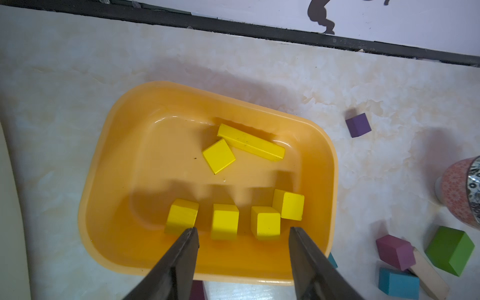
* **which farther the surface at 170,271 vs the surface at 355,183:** The surface at 355,183
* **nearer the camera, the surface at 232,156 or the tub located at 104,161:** The tub located at 104,161
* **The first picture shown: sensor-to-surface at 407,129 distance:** 32.1 centimeters
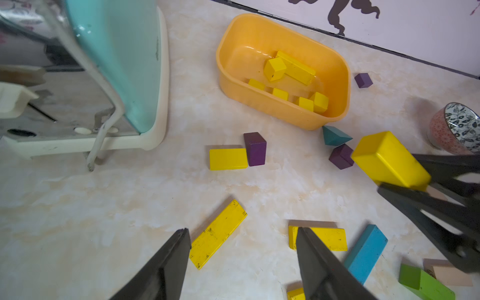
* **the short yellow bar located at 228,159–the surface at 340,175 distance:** 21.6 centimeters
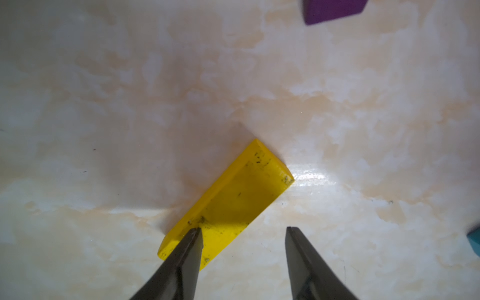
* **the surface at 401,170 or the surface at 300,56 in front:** The surface at 300,56
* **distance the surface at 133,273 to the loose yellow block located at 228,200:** 10.0 centimeters
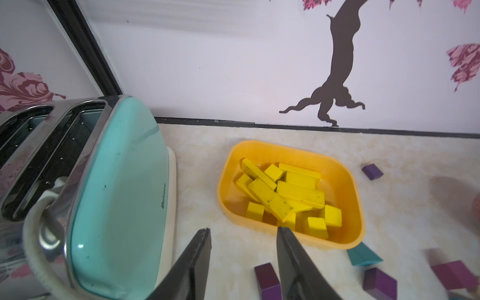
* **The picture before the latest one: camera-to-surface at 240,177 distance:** 8.7 centimeters
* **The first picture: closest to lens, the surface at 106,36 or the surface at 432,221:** The surface at 106,36
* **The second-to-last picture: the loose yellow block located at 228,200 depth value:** 9.1 centimeters
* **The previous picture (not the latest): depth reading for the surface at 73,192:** 9.9 centimeters
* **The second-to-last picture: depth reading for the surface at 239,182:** 8.8 centimeters
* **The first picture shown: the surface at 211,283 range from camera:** 21.1 centimeters
